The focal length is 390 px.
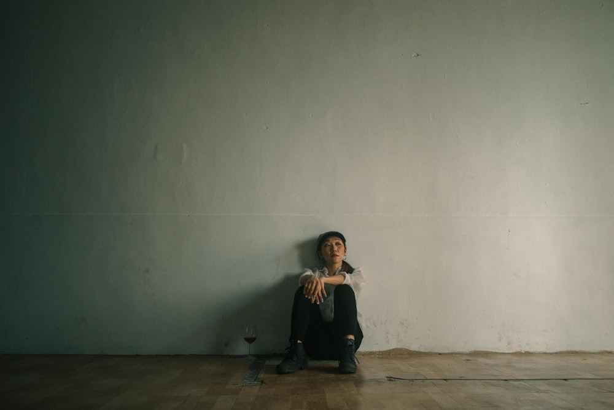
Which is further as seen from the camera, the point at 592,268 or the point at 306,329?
the point at 592,268

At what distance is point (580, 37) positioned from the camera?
334cm

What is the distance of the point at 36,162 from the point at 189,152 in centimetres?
119

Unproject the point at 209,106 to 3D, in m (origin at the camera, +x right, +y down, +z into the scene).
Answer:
(-0.79, -0.80, 3.14)

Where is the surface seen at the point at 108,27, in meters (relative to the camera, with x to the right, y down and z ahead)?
(-1.64, -1.47, 3.22)

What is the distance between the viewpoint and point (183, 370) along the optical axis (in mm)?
2377

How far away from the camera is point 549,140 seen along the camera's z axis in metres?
3.20

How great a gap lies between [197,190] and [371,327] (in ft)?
5.56

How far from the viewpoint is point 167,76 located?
124 inches

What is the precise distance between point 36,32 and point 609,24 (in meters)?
4.86

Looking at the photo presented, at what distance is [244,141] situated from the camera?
311 cm

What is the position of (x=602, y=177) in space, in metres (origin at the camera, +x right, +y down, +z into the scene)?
(2.42, -0.22, 3.17)

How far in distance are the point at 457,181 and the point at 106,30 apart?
10.3ft

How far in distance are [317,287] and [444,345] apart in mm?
1178

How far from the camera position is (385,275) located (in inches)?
117

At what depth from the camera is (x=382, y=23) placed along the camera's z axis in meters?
3.28

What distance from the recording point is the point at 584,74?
3.30 metres

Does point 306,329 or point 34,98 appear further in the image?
point 34,98

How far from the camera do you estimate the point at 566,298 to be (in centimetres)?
300

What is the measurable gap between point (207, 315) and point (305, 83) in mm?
1984

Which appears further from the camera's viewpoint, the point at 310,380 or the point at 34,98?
the point at 34,98
